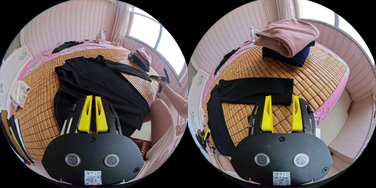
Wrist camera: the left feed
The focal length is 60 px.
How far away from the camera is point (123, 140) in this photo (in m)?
0.041

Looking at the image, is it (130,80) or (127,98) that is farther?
(130,80)

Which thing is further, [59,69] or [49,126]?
[59,69]

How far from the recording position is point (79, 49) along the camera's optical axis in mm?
612

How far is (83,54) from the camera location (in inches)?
19.59

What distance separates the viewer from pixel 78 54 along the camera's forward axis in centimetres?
50.0

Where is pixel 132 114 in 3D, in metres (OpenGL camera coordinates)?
(0.189, -0.090, -0.228)

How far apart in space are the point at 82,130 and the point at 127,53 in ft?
3.972

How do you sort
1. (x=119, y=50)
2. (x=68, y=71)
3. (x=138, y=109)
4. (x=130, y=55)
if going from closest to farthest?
(x=138, y=109), (x=68, y=71), (x=130, y=55), (x=119, y=50)

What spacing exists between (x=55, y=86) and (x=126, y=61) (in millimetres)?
742

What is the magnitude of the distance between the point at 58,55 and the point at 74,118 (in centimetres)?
81.1

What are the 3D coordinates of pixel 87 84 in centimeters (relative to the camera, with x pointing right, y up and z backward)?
(-3.5, 6.3, -28.7)

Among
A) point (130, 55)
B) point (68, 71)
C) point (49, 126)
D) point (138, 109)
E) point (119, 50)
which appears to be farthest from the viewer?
point (119, 50)

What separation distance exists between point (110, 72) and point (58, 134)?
1.480ft

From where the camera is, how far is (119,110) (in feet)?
0.765

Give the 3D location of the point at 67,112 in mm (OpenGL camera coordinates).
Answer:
(-111, -70, -208)

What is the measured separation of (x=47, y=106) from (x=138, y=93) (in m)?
0.534

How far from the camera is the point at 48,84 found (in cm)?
27.5

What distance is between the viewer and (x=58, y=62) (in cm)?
40.3

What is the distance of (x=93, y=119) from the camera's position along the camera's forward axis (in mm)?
209

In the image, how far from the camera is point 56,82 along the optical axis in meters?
0.286

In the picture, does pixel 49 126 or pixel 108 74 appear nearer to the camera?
pixel 49 126
